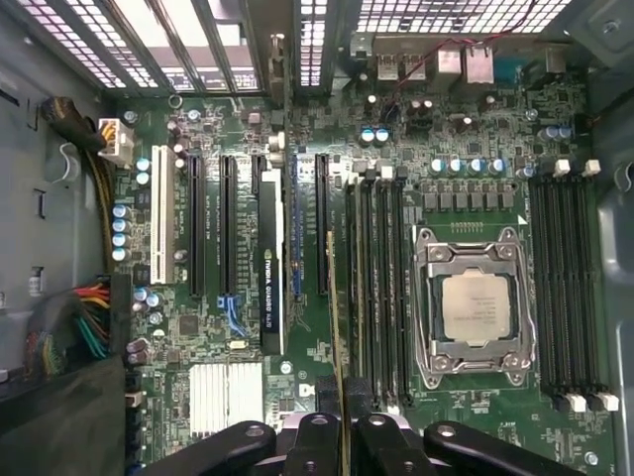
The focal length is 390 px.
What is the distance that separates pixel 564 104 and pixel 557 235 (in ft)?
0.303

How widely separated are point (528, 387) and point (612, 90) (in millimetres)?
196

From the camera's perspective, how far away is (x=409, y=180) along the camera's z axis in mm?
261

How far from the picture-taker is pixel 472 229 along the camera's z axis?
25.9 centimetres

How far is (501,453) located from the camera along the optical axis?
9.8cm

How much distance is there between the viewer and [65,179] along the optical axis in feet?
0.681

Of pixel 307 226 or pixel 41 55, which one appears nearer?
pixel 41 55

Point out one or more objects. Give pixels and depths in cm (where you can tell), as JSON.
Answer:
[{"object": "ram", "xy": [336, 329]}, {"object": "black expansion card", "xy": [270, 267], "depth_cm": 18.5}, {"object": "CPU socket", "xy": [474, 305], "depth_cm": 24.9}]

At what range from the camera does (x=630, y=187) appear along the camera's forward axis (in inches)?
9.52

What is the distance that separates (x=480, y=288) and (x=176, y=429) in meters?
0.212

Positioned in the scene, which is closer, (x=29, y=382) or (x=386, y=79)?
(x=29, y=382)

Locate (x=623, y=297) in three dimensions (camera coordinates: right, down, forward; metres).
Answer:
(0.196, 0.034, 0.247)

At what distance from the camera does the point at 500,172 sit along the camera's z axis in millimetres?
263

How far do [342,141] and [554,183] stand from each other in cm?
14.3

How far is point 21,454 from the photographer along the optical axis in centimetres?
14.4

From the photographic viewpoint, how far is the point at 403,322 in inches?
9.90

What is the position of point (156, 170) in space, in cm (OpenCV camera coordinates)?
(-9.8, -4.5, 24.1)
